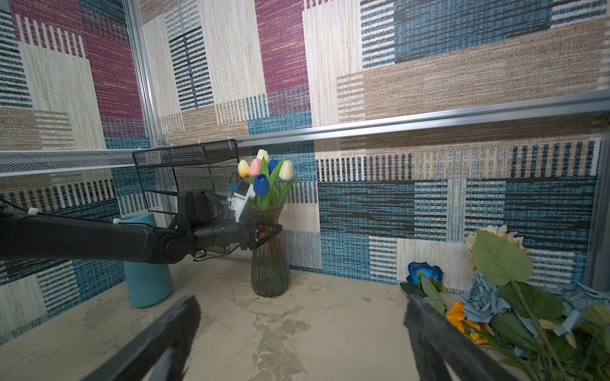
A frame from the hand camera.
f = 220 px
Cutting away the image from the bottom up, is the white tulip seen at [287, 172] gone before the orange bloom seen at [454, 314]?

no

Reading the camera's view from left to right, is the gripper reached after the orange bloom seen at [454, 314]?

no

